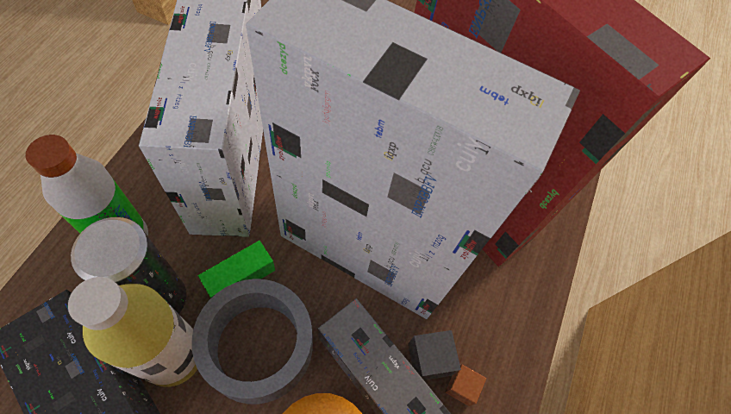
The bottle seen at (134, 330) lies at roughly 32.5 centimetres from the camera.
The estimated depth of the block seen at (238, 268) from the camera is 47.2 centimetres.
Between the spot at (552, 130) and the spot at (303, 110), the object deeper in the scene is the spot at (303, 110).
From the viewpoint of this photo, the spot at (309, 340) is 42.8 centimetres away.
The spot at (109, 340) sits 31.9 centimetres from the camera.
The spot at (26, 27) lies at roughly 168.4 centimetres from the camera.
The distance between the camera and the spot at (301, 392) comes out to 45.3 centimetres.
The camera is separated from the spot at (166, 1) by 167.8 centimetres.
